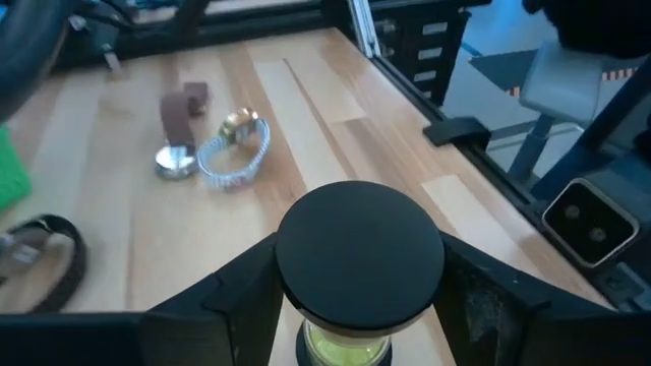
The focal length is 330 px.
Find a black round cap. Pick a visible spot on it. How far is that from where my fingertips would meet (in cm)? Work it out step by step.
Where the fingertips would meet: pixel (358, 244), depth ≈ 11.0 cm
Black round cap: pixel (360, 254), depth ≈ 8.6 cm
Ahead = object depth − fingertip depth = 8.6 − 11.0 = -2.4 cm
Right of the fingertips ≈ -0.2 cm
Down from the fingertips ≈ -0.1 cm
Straight-line distance = √(ahead² + right² + down²) = √((-2.4)² + (-0.2)² + (-0.1)²) = 2.4 cm
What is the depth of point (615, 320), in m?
0.04
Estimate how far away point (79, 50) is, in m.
0.41
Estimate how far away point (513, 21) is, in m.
2.54
